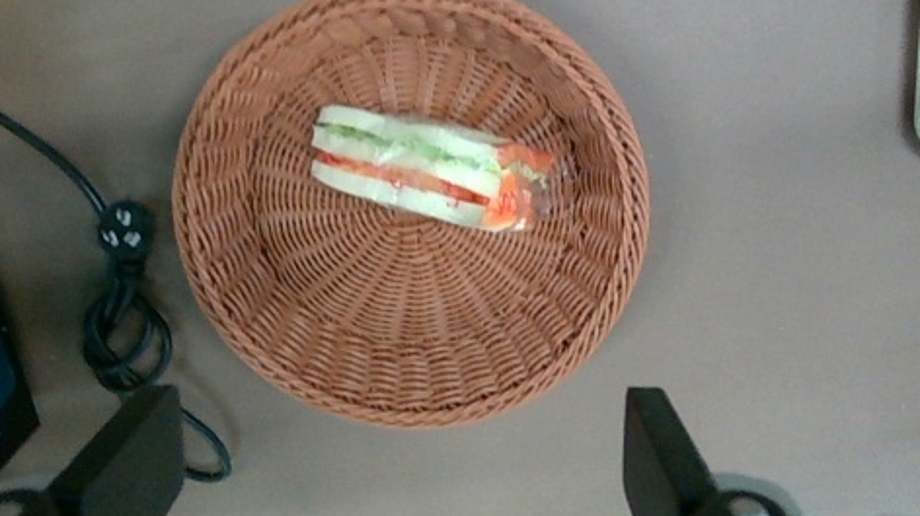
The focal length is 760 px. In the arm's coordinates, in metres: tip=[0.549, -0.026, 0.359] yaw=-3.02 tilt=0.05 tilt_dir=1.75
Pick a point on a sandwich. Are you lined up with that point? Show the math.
Sandwich: pixel (427, 166)
Going straight down, the gripper lands at: (438, 151)
Error right in the image ≈ -0.006 m
Error up in the image ≈ -0.009 m
Image right, in the arm's axes = (cos(yaw), sin(yaw)) = (cos(-3.02), sin(-3.02)) = (-0.993, -0.121)
Image up, in the arm's axes = (-sin(yaw), cos(yaw)) = (0.121, -0.993)
Move = error right × image right + error up × image up = -0.006 × (-0.993, -0.121) + (-0.009) × (0.121, -0.993) = (0.005, 0.010) m
Target = tip + move = (0.549, -0.026) + (0.005, 0.010) = (0.554, -0.016) m
Length of the move = √(0.005² + 0.010²) = 0.011 m
Lined up (within 0.02 m)? 0.011 < 0.02, so yes
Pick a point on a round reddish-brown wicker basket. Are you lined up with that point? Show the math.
Round reddish-brown wicker basket: pixel (402, 380)
Going straight down, the gripper lands at: (438, 151)
Error right in the image ≈ -0.029 m
Error up in the image ≈ -0.179 m
Image right, in the arm's axes = (cos(yaw), sin(yaw)) = (cos(-3.02), sin(-3.02)) = (-0.993, -0.121)
Image up, in the arm's axes = (-sin(yaw), cos(yaw)) = (0.121, -0.993)
Move = error right × image right + error up × image up = -0.029 × (-0.993, -0.121) + (-0.179) × (0.121, -0.993) = (0.007, 0.181) m
Target = tip + move = (0.549, -0.026) + (0.007, 0.181) = (0.556, 0.155) m
Length of the move = √(0.007² + 0.181²) = 0.181 m
Lined up (within 0.02 m)? 0.181 ≥ 0.02, so no
